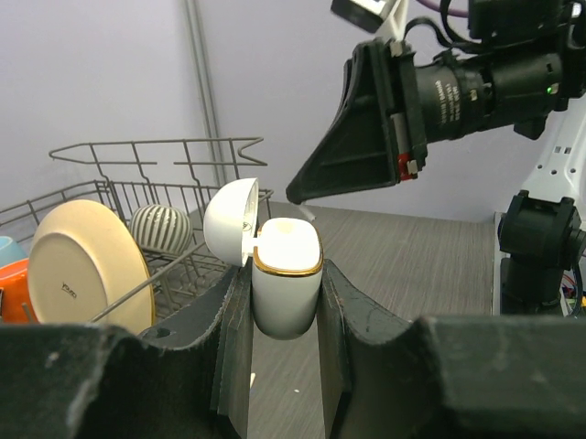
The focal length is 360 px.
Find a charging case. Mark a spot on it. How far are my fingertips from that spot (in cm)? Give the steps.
Where the fingertips would meet: at (285, 265), depth: about 14.9 cm
Charging case: at (286, 251), depth: about 11.7 cm
Ahead = object depth - fingertip depth = 11.7 - 14.9 = -3.2 cm
Right of the fingertips: about 0.1 cm
Down from the fingertips: about -0.8 cm
Distance = sqrt(ahead^2 + right^2 + down^2) = sqrt((-3.2)^2 + 0.1^2 + (-0.8)^2) = 3.3 cm
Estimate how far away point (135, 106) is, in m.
0.800
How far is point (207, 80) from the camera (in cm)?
95.2
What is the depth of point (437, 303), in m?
0.518
